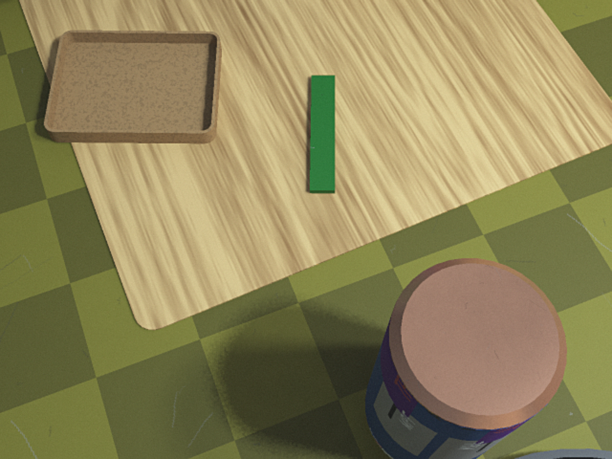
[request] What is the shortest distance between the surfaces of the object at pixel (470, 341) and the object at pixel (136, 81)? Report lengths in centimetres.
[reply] 16.7
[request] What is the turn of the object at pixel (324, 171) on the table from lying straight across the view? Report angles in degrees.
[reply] 89
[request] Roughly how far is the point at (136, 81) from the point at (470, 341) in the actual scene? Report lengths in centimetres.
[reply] 29.0
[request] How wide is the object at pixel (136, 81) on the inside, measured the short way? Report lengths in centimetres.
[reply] 7.3
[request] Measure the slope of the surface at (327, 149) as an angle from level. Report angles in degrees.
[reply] 0
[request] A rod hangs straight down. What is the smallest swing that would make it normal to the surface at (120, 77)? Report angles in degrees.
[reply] 0
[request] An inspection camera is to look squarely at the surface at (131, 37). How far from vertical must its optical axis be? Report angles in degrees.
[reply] 88
